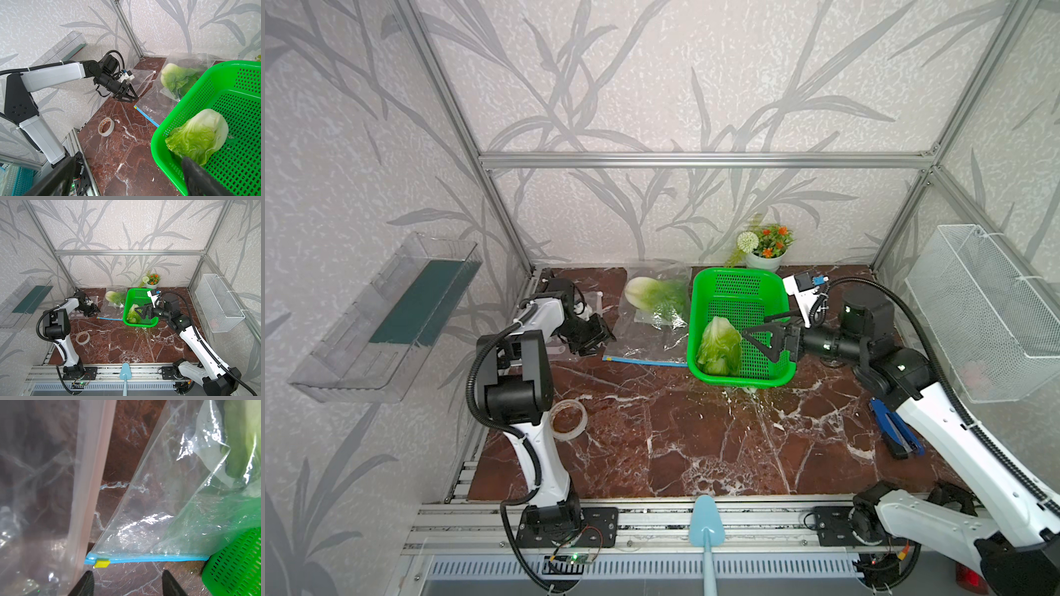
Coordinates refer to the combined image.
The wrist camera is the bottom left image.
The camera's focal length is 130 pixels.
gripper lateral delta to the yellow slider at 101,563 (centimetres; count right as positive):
-2.7
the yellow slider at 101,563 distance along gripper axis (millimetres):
26
